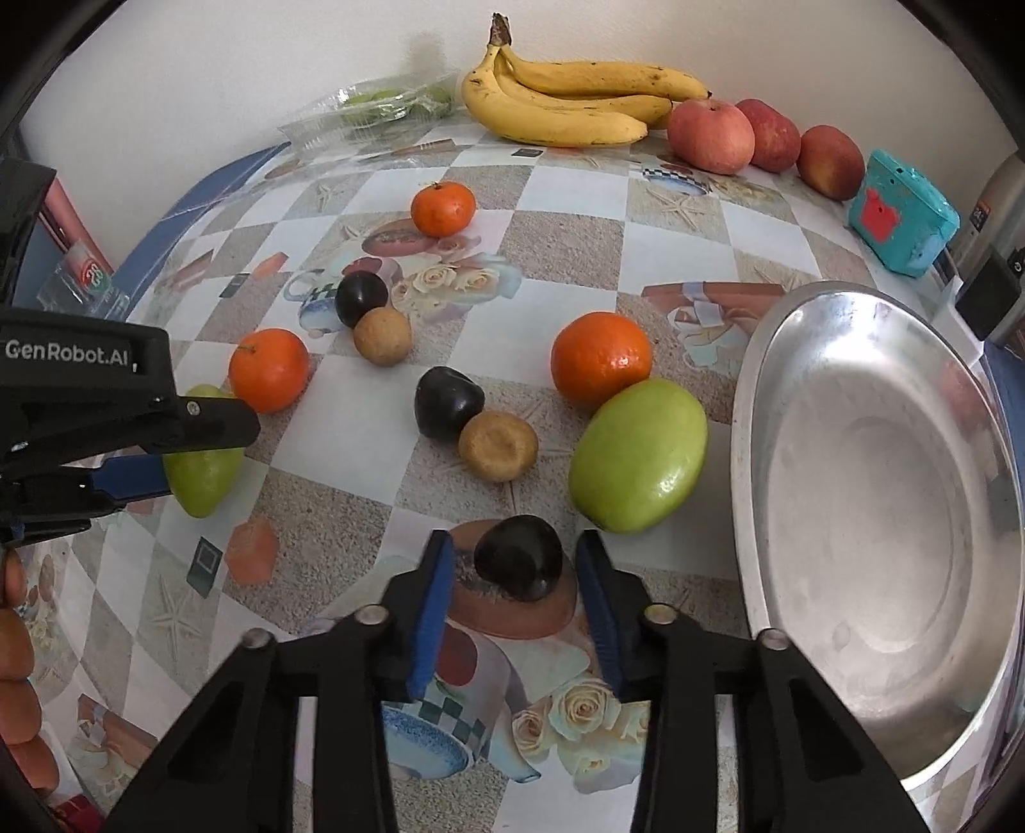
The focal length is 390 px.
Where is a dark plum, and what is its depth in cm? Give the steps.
Location: (521, 556)
Opposite edges: (486, 531), (558, 578)
Span in pixels = sqrt((558 - 486)^2 + (578 - 531)^2) = 86 px
Physical span: about 2.6 cm
Depth = focal length * physical span / span in pixels = 390 * 2.6 / 86 = 11.8 cm
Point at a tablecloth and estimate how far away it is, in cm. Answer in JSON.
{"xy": [564, 257], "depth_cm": 18.5}
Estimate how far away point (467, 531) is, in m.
0.131
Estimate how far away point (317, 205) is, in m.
0.242
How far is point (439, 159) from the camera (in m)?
0.250
